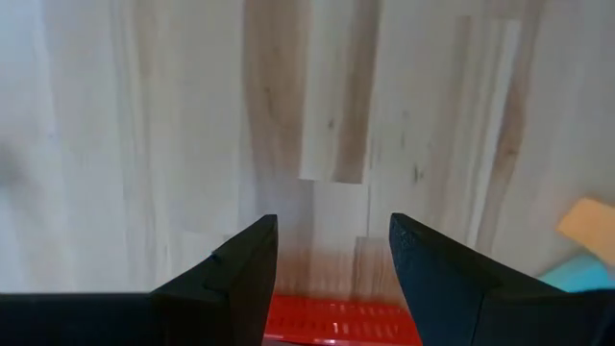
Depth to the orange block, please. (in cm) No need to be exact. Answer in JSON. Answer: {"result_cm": 20}
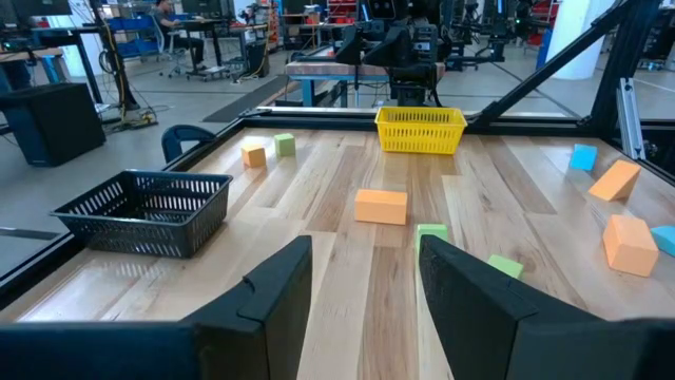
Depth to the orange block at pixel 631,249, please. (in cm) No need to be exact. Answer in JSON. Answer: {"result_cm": 32}
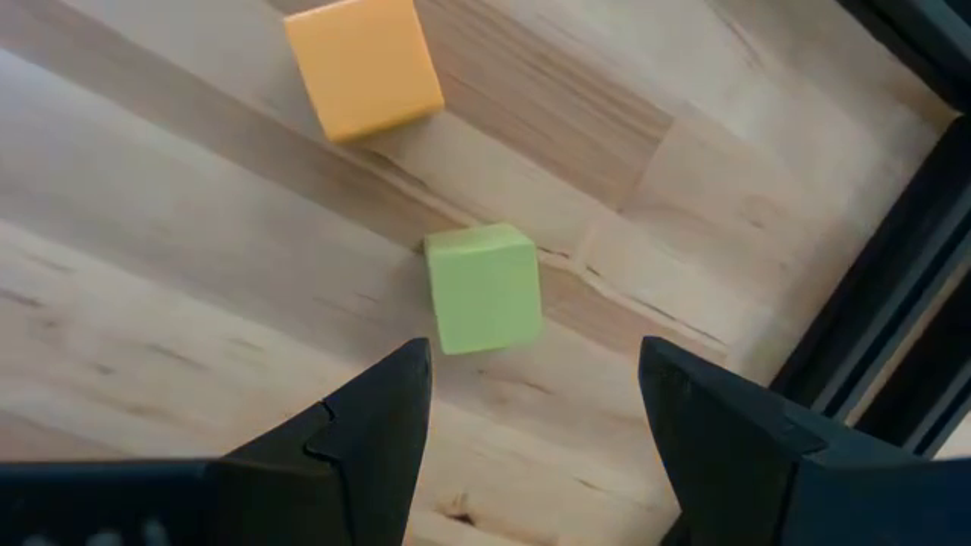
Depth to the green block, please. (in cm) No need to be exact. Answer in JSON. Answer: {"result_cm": 14}
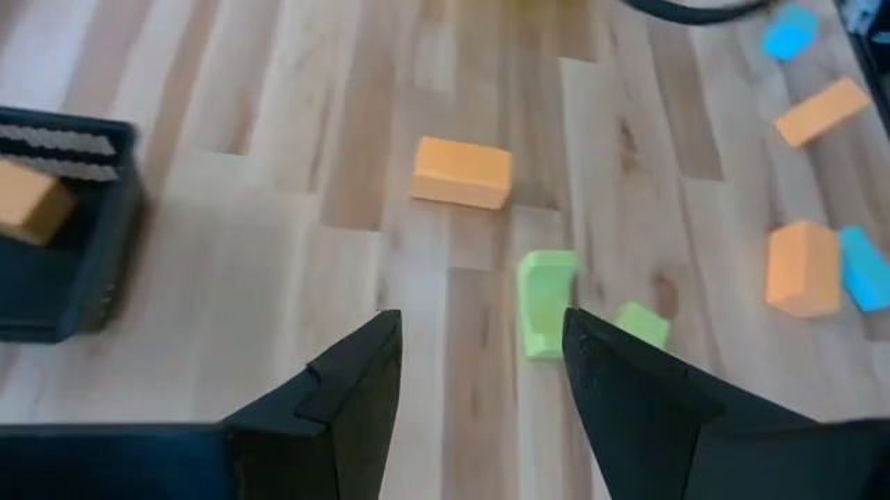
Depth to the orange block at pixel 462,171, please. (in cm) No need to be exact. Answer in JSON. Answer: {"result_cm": 28}
